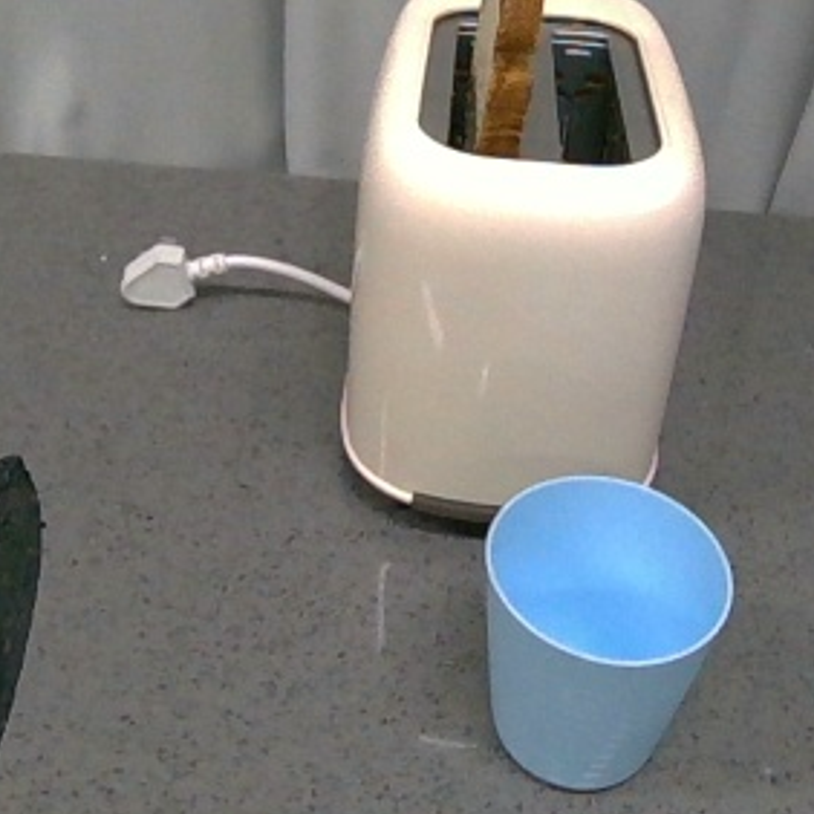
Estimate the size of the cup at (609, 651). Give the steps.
Actual size ≈ 10.0 cm
Endpoints: (609, 480), (609, 786)
Size in pixels = 786 - 480 = 306 px
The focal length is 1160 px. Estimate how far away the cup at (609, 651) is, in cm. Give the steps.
Distance = focal length × actual size / size in pixels = 1160 × 10.0 / 306 = 37.9 cm
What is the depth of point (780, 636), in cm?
44.7
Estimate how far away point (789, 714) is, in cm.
41.8
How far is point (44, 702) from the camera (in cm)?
40.4
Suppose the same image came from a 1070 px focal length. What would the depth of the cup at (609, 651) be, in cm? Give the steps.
Distance = focal length × actual size / size in pixels = 1070 × 10.0 / 306 = 35.0 cm
